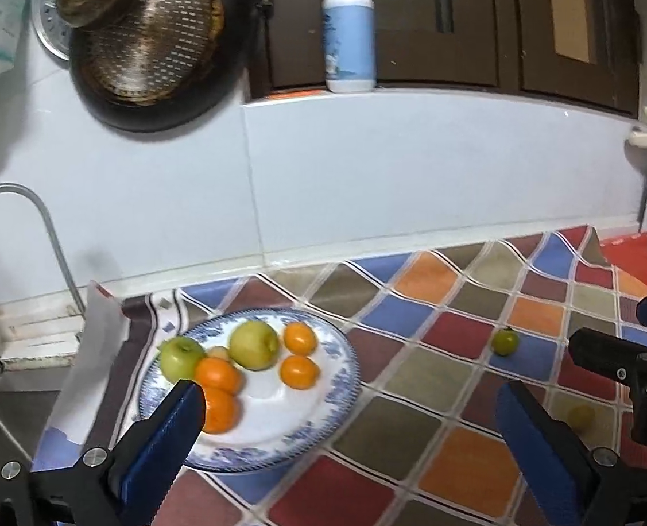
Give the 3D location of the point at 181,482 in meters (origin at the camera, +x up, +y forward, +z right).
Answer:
(-0.168, 0.222, -0.115)

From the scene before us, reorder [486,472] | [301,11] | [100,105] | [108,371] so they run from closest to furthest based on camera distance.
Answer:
1. [486,472]
2. [100,105]
3. [108,371]
4. [301,11]

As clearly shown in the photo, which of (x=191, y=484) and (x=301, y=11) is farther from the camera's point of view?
(x=301, y=11)

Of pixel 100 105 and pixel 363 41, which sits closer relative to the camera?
pixel 100 105

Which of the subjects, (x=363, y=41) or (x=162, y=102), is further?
(x=363, y=41)

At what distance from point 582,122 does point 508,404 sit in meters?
0.542

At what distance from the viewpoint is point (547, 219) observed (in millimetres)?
478

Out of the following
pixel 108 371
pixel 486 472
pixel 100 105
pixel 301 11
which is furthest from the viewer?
pixel 301 11

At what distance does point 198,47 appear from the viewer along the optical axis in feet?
0.946

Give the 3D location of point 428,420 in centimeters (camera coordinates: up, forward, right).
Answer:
(-12.8, 25.9, 8.5)

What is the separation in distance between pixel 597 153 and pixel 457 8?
1.067 ft

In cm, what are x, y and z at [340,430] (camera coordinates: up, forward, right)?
(-13.5, 26.2, 1.2)

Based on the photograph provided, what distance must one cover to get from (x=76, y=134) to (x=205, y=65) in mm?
193

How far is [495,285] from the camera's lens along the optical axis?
0.432 meters

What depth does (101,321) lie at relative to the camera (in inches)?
13.96

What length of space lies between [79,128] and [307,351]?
0.381 m

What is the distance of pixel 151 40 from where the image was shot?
10.74 inches

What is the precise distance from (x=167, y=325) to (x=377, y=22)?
48.9 centimetres

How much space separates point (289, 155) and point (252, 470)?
1.059 ft

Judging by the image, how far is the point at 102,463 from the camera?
0.204 feet

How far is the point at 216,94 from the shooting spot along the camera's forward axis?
0.338 meters

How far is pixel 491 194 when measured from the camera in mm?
448

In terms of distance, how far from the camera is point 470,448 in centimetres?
22.6
